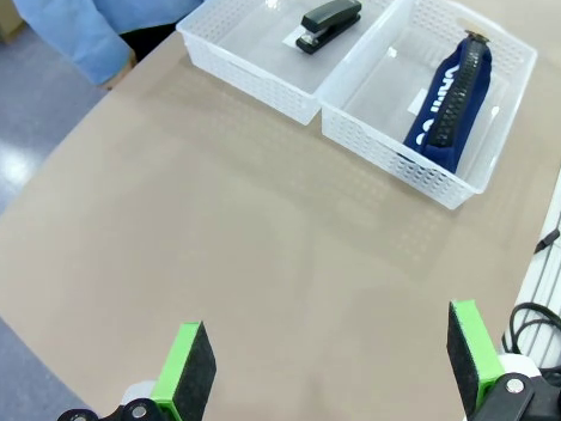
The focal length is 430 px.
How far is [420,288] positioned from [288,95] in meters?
0.274

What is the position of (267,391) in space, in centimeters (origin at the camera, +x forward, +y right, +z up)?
(42.1, -1.5, -18.6)

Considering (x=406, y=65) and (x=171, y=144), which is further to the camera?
(x=406, y=65)

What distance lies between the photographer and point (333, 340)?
44.4cm

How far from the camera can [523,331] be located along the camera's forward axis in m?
0.575

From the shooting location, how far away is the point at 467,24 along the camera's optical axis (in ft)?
1.856

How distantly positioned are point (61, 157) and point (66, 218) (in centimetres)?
9.0

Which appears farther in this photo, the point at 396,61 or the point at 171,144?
the point at 396,61

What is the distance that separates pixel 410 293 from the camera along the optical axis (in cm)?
46.6

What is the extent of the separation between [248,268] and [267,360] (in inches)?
4.04

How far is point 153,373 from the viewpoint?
0.424 metres

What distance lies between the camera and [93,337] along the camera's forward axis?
0.436m

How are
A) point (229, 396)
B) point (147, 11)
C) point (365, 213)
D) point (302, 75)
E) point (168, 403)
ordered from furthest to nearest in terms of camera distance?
point (147, 11), point (302, 75), point (365, 213), point (229, 396), point (168, 403)

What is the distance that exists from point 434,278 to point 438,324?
0.055 meters

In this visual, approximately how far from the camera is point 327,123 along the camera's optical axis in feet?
1.683

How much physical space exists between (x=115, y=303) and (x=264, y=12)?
0.474 m

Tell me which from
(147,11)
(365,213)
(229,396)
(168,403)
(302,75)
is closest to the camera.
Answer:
(168,403)

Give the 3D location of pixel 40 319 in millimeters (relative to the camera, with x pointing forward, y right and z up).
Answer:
(439, -278, -127)

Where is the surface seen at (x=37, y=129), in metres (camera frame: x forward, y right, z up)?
(1.618, -1.028, 0.333)

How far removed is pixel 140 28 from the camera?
703mm

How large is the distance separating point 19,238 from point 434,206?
0.519 meters

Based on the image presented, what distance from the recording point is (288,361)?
43.4 cm

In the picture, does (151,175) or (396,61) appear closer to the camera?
(151,175)
